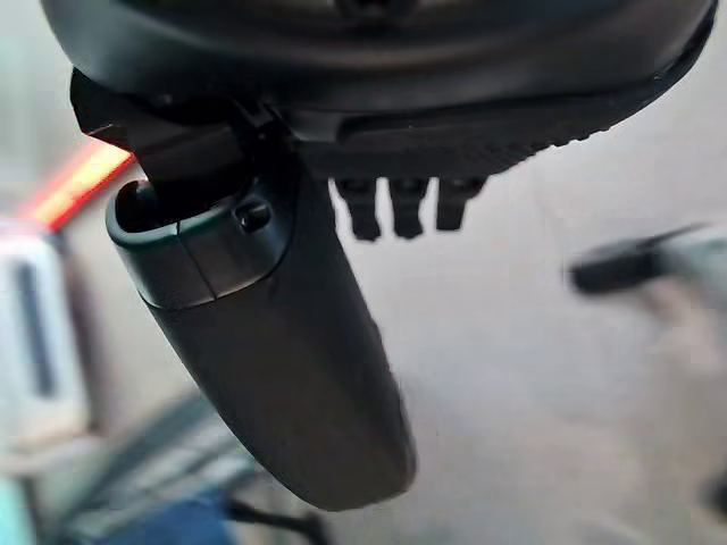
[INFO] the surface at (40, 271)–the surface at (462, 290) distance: 52.2 in
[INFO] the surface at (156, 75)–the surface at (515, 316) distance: 22.9 in
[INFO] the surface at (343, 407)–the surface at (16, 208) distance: 59.3 in
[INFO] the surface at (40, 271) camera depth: 43.4 in
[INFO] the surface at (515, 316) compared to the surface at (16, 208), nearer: the surface at (515, 316)
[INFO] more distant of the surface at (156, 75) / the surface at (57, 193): the surface at (57, 193)
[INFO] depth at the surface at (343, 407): 3.1 in
